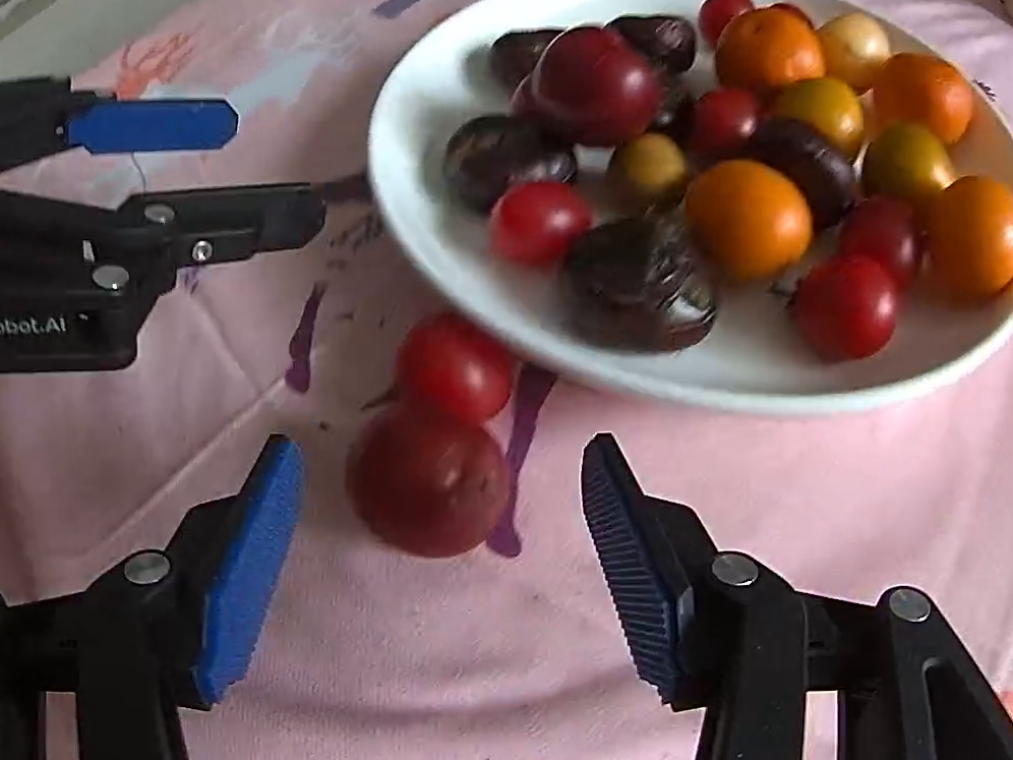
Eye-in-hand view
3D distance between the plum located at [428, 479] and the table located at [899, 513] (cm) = 12.8
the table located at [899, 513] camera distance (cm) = 12.9
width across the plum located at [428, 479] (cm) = 3.8
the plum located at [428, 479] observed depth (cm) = 13.3
